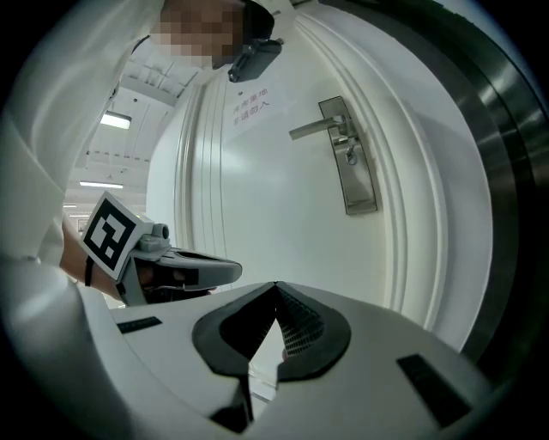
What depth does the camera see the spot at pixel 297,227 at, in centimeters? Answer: 34.3
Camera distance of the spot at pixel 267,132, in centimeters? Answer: 39.6
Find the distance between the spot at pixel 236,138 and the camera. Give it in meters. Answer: 0.476
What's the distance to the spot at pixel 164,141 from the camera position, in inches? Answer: 42.7
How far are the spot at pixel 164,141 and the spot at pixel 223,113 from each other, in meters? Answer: 1.195
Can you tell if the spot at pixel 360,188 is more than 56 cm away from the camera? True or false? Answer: false
